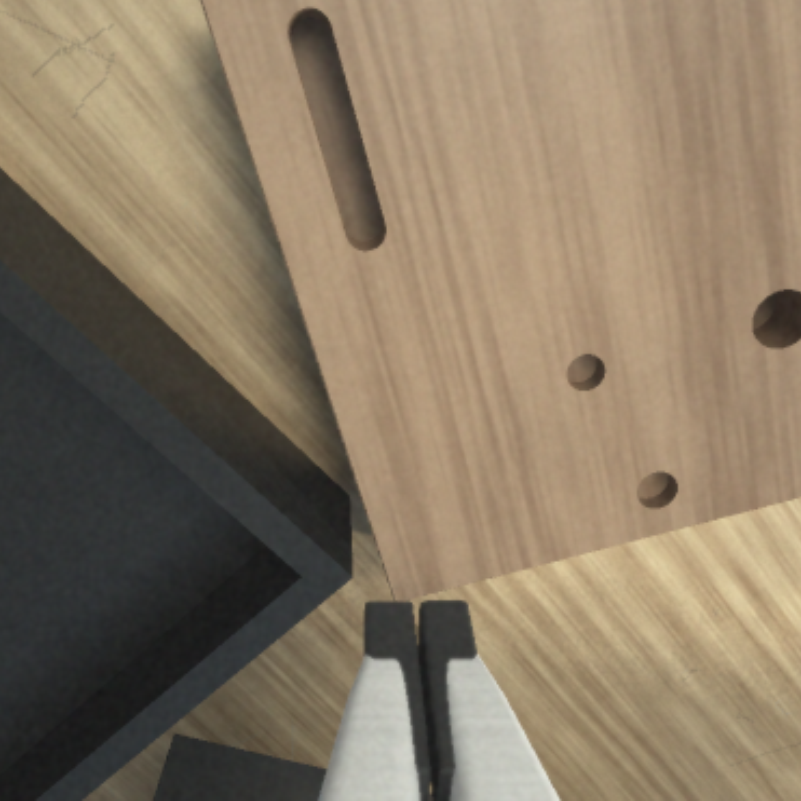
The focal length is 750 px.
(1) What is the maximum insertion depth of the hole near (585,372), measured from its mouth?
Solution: 6 mm
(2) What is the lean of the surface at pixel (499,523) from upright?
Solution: 90°
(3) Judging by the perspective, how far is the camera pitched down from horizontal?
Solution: 69°
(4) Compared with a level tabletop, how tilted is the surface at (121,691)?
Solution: 90°
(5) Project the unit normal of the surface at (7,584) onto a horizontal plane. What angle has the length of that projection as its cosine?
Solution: 90°
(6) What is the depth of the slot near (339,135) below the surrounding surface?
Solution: 13 mm
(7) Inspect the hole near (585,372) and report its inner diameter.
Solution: 8 mm
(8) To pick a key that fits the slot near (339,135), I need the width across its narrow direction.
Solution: 8 mm
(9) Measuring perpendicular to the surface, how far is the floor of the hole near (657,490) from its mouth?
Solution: 5 mm
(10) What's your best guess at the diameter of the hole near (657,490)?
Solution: 9 mm
